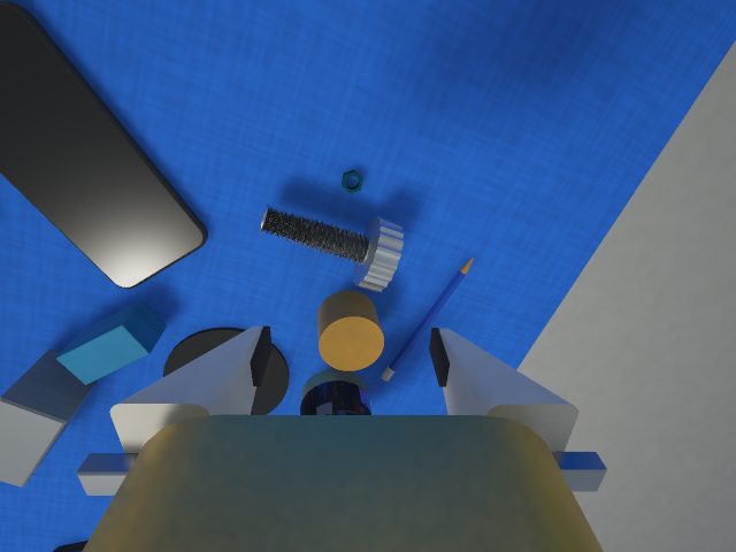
d(the cylinder at (349, 331), the block at (113, 343)): 15.2 centimeters
Euclidean distance the bolt at (363, 250) to the pencil at (426, 321): 9.4 centimeters
camera-nearest of the pencil at (426, 321) and the cylinder at (349, 331): the cylinder
the nut at (357, 186) depth from viewpoint: 25.3 centimeters
more remote of pixel (365, 293) and the phone at (84, 161): pixel (365, 293)
